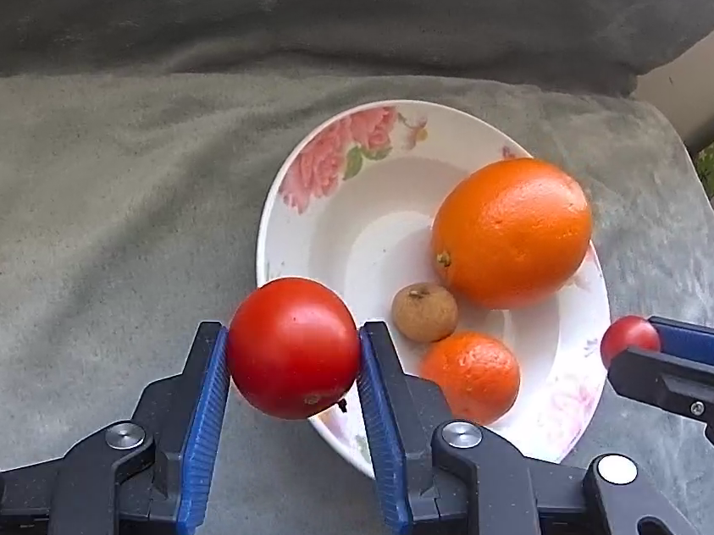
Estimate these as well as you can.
Suppose the tomato near (x=291, y=337) and the brown fruit near (x=423, y=311) trade spots. Would the tomato near (x=291, y=337) then be the one farther left in the image?
(A) yes
(B) no
-> B
Which side edge of the image is the brown fruit near (x=423, y=311) not nearer to than the tomato near (x=291, y=337), left or right?
(A) left
(B) right
-> A
